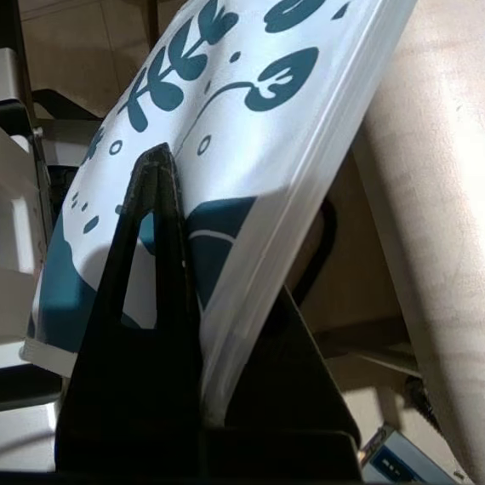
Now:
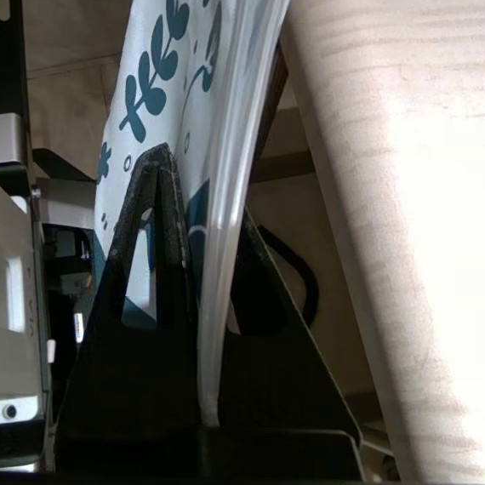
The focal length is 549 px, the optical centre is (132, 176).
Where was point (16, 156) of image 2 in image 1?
[14, 94]
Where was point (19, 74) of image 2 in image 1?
[11, 6]
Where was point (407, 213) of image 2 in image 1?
[436, 120]
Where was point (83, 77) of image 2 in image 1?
[83, 14]
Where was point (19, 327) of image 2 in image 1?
[29, 268]
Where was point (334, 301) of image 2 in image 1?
[352, 228]
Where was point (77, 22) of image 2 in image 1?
out of view
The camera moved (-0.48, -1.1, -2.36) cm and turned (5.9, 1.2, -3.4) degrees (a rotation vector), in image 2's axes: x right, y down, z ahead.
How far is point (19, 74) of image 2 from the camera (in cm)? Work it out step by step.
In image 1: (11, 6)
Lens distortion: small
Without the rotation = (11, 6) rotated by (-5.9, -1.2, 3.4) degrees = (11, 59)
Disparity in y = 59 − 74 = -15 px
Pixels from centre = 59 − 176 = -117 px
Depth = (focal length × move down − pixels from centre × move ahead) / disparity = (549 × (-1.1) − (-117) × (-2.36)) / (-15) = (-603.9 − 276.12) / (-15) = -880.02 / (-15) = 58.7 cm
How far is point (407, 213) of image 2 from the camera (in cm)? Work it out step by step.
In image 1: (436, 120)
Lens distortion: small
Without the rotation = (436, 120) rotated by (-5.9, -1.2, 3.4) degrees = (421, 194)
Disparity in y = 194 − 213 = -19 px
Pixels from centre = 194 − 176 = 18 px
Depth = (focal length × move down − pixels from centre × move ahead) / disparity = (549 × (-1.1) − 18 × (-2.36)) / (-19) = (-603.9 − (-42.48)) / (-19) = -561.42 / (-19) = 29.5 cm
